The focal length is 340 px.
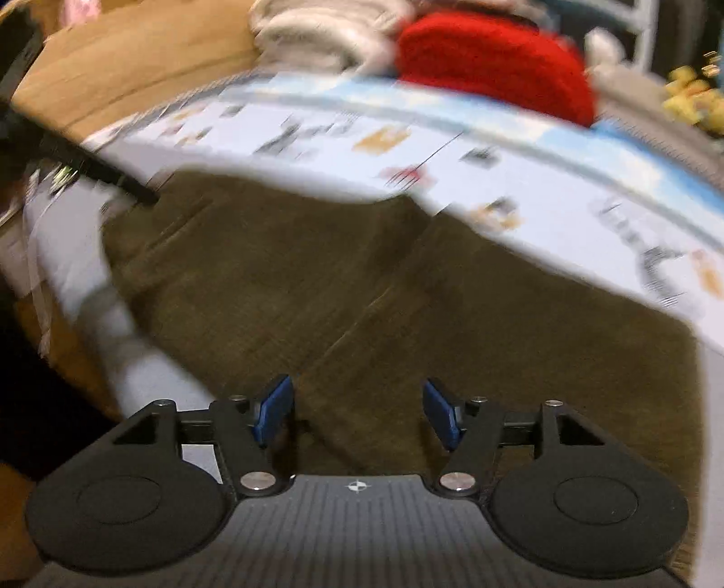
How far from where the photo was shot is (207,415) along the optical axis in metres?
0.085

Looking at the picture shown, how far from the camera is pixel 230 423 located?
0.080m

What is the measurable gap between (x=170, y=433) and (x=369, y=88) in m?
0.956

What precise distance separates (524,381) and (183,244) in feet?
0.985

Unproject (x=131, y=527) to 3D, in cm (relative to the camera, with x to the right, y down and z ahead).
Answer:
(-3.7, 3.7, 3.7)

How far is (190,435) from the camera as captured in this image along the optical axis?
82mm

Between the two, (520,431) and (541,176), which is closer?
(520,431)

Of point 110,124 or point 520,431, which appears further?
point 110,124

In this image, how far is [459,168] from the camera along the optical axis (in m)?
0.459

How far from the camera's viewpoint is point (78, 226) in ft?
1.276

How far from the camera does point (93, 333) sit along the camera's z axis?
0.804 ft

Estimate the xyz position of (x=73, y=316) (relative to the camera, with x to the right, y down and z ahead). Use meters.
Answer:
(-0.299, 0.013, 0.261)

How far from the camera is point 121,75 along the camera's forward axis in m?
0.670

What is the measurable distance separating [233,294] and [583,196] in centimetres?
50.3

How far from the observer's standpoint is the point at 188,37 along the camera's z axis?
76.5cm

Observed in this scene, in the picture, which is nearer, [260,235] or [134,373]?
[134,373]

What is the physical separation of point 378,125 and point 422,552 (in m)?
0.668
